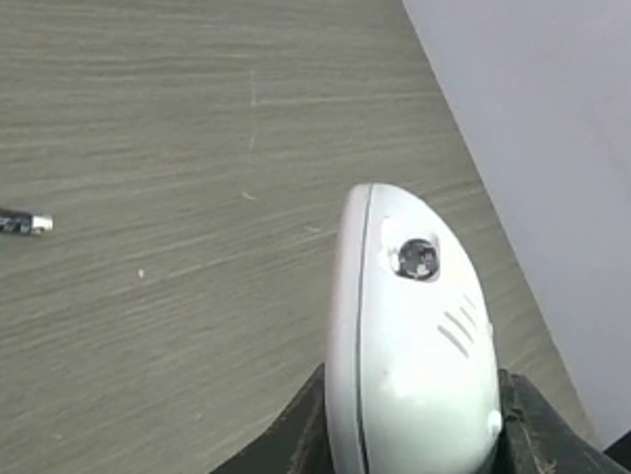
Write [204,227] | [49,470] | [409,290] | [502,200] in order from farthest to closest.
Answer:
[502,200]
[204,227]
[49,470]
[409,290]

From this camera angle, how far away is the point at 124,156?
0.430 m

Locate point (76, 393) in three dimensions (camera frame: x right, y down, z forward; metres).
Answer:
(-0.098, 0.066, 0.358)

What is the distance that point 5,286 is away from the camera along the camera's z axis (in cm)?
35.6

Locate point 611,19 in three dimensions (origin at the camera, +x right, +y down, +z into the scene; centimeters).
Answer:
(23.8, -17.6, 64.7)

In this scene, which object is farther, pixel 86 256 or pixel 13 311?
pixel 86 256

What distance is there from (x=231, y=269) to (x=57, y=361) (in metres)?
0.117

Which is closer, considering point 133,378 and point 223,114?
point 133,378

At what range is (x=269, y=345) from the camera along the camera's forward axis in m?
0.447

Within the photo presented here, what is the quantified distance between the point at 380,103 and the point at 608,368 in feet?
0.990

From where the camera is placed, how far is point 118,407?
1.209 feet

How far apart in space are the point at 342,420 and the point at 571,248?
63.7 centimetres

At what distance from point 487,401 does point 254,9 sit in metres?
0.496

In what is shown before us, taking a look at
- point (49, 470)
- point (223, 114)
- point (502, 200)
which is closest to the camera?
point (49, 470)

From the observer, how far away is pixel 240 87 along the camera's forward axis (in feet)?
1.697

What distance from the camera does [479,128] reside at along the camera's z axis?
0.726 meters

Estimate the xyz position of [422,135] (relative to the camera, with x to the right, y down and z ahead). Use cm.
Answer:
(8.6, -8.1, 66.0)

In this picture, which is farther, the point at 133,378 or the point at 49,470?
the point at 133,378

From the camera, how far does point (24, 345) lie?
1.152 feet

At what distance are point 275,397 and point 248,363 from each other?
23 mm

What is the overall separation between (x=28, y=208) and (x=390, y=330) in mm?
318

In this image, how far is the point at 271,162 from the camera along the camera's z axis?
0.509m

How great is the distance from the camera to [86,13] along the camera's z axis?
17.81 inches
